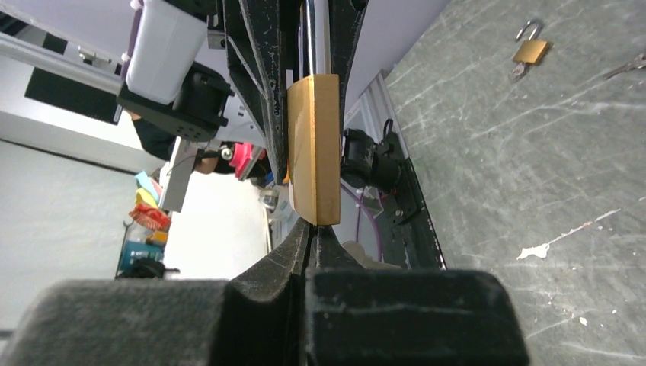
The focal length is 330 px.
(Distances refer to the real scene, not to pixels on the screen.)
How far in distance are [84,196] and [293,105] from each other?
348.7cm

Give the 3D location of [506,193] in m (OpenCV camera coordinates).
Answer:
(0.237, 0.016, 0.440)

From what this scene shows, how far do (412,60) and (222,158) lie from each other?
1161 mm

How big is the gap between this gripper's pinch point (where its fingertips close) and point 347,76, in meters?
0.07

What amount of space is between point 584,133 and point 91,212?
3.39 meters

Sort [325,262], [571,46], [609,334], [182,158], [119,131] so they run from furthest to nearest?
[119,131] > [182,158] > [571,46] > [609,334] > [325,262]

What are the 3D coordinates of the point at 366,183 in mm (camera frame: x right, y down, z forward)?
(65, 3, 579)

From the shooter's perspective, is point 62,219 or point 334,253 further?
point 62,219

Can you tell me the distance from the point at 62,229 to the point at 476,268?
3217 mm

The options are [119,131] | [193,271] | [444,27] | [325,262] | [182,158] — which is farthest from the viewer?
[119,131]

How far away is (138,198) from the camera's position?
2883 millimetres

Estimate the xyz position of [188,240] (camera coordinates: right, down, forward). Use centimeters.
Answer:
(-115.2, 48.4, 270.1)

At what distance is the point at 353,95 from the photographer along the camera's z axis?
853mm

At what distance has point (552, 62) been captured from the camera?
1.427 ft

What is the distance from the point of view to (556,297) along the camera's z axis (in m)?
0.36

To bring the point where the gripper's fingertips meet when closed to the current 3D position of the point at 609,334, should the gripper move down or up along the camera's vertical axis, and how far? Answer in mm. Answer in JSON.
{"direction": "down", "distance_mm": 126}

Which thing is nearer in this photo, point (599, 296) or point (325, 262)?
point (325, 262)

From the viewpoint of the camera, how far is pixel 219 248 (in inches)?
109.24

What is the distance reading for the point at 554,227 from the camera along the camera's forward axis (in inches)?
14.88

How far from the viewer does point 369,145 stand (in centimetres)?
57.6

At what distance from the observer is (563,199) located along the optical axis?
37.8 cm

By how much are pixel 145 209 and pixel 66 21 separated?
236.0 centimetres

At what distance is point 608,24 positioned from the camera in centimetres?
38.9

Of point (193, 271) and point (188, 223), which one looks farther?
point (188, 223)

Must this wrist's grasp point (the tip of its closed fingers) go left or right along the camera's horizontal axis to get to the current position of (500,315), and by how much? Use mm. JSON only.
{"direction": "right", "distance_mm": 22}

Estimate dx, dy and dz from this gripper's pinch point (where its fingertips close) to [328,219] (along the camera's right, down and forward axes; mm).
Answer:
(6, -5, -34)

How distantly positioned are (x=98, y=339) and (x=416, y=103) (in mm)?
678
